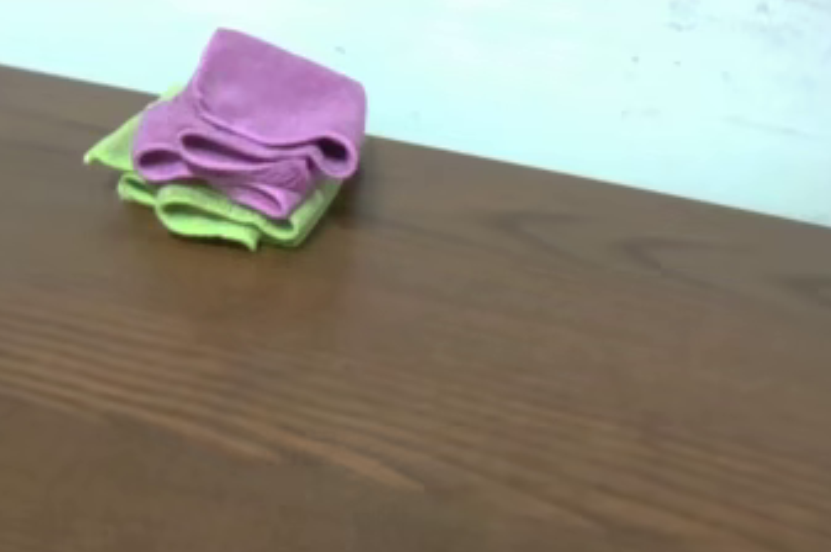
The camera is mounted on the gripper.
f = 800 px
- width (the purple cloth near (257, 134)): 11.0 cm
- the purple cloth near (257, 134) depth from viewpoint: 42.7 cm
